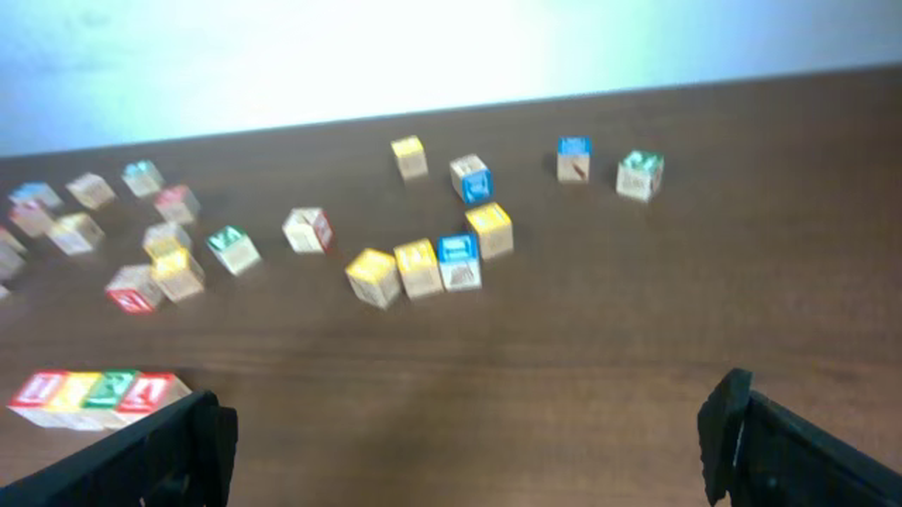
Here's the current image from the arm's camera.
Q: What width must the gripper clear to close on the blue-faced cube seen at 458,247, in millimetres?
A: Roughly 30 mm.
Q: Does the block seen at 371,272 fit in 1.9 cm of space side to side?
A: No
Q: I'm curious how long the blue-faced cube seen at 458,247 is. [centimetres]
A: Probably 4.4 cm.
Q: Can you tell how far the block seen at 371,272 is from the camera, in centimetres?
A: Close to 36.6 cm.
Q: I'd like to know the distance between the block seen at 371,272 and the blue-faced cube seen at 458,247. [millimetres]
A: ~73 mm
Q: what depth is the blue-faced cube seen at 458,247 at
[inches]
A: About 14.6 in from the camera.
